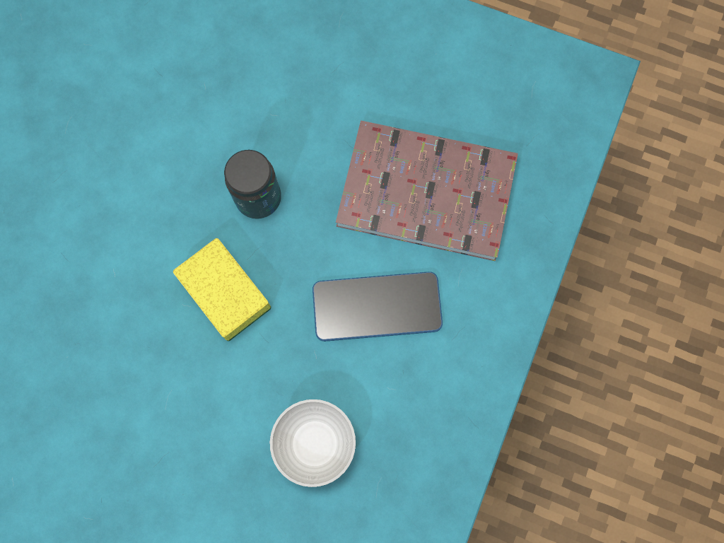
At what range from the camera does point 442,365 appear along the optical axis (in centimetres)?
104.3

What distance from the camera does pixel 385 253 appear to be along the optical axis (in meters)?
1.08

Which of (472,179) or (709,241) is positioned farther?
(709,241)

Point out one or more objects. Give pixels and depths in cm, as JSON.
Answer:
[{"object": "book", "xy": [427, 190], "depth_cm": 107.6}, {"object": "jar", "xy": [252, 184], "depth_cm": 99.6}]

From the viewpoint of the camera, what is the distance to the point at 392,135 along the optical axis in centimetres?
109.4

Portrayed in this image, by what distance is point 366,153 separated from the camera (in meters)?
1.09

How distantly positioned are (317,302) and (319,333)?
0.04 meters

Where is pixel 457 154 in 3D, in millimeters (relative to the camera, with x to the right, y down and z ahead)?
(123, -152, 1087)

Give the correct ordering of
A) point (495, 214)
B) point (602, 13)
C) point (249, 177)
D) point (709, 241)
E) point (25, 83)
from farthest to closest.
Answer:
point (602, 13), point (709, 241), point (25, 83), point (495, 214), point (249, 177)

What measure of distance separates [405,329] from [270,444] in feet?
0.71

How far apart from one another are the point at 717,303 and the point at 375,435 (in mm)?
1169

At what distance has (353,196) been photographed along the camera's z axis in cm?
107.5

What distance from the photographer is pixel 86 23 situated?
1.16 m

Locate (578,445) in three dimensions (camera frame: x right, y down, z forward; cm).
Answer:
(46.9, 37.6, 181.4)

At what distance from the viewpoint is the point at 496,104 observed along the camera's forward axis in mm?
1124

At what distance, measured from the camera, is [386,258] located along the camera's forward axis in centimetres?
107.6

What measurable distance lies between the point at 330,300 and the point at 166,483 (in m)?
0.30

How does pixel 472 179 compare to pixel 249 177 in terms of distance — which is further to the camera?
pixel 472 179
